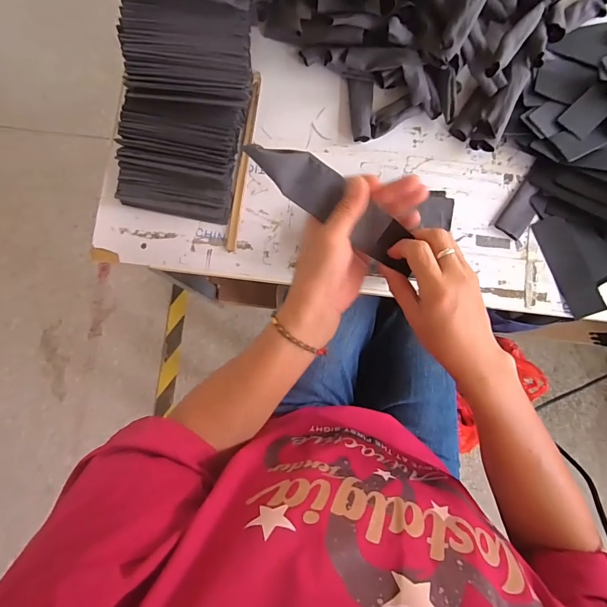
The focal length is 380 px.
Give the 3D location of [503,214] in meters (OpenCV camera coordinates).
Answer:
(0.291, -0.130, 0.560)

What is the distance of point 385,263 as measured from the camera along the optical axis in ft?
1.23

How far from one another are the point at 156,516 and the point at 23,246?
55.02 inches

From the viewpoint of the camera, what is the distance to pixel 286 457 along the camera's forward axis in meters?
0.36

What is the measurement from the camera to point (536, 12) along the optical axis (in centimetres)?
52.5

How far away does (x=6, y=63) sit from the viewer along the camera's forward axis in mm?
1592

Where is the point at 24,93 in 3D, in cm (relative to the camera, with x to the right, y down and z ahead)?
(-115.4, -87.1, 159.1)

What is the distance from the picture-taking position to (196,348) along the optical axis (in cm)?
129.8

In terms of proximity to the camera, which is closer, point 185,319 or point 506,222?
point 506,222

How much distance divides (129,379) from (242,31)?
1.11 meters

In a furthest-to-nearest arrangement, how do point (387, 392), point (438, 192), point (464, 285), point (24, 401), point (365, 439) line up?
point (24, 401) → point (387, 392) → point (438, 192) → point (365, 439) → point (464, 285)

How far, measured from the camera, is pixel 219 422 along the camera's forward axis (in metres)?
0.38

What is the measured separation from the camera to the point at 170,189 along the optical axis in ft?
1.76

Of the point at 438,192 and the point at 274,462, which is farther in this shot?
the point at 438,192

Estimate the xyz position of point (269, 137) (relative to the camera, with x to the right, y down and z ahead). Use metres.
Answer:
(-0.051, -0.246, 0.569)

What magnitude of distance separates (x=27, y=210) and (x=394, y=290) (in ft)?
4.78

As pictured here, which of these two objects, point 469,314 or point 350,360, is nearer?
point 469,314

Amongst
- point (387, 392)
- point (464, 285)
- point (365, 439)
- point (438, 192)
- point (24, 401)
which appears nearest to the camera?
point (464, 285)

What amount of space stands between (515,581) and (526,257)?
0.43 meters

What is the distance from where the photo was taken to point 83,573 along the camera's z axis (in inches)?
8.26

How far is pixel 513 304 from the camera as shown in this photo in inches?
21.72

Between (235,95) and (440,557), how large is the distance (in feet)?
1.75

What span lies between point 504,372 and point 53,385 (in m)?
1.38
